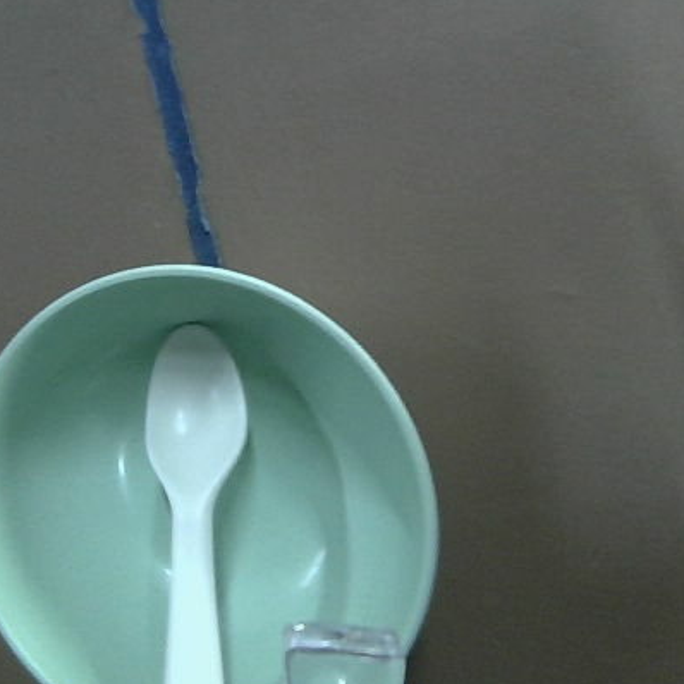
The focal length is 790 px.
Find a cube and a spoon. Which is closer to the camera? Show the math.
Cube: pixel (344, 665), depth ≈ 14.8 cm
Spoon: pixel (195, 427), depth ≈ 25.0 cm
Compare the depths: 14.8 < 25.0
Closer to the camera: cube
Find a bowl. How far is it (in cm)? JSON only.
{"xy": [57, 476], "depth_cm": 25.7}
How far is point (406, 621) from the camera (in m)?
0.206
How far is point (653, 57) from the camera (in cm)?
23.2
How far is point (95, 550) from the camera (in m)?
0.258
